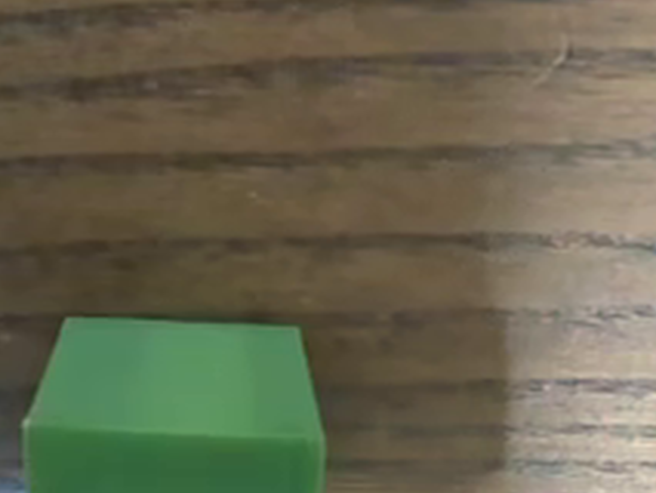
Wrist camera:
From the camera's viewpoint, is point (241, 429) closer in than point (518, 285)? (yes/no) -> yes
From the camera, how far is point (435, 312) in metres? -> 0.113
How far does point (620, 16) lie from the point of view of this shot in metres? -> 0.108
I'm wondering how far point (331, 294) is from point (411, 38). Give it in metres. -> 0.028
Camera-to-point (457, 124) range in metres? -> 0.109
